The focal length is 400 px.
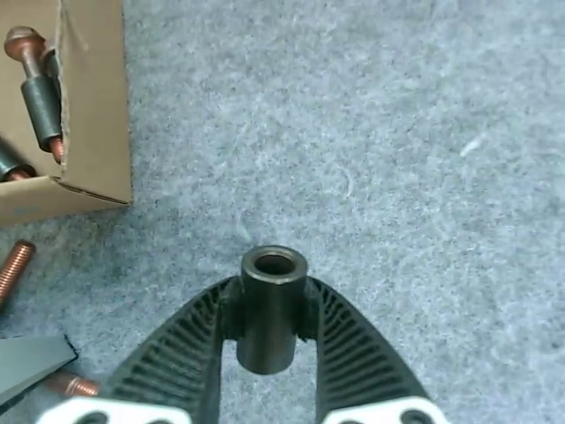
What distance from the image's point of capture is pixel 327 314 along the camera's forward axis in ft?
0.34

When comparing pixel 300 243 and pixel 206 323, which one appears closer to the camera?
pixel 206 323

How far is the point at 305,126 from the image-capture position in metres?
0.19

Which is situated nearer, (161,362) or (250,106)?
(161,362)

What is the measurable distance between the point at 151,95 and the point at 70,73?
0.05 m

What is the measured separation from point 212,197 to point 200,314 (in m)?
0.10

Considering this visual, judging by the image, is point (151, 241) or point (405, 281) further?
point (151, 241)

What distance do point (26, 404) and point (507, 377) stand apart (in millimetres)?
217

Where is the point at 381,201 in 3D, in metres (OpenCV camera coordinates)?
(0.039, -0.005, 0.175)

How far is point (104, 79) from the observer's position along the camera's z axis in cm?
18.4

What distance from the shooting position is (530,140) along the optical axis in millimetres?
167

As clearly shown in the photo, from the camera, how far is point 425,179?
173mm

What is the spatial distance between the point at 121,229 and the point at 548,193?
19.2 centimetres

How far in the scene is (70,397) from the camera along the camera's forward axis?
186 millimetres

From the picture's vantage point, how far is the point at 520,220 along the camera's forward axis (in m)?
0.16

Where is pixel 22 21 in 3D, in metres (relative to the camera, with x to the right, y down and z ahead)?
(-0.153, -0.108, 0.223)

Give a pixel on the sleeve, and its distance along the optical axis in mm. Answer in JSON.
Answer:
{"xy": [270, 339], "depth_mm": 111}

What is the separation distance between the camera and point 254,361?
11.5 cm
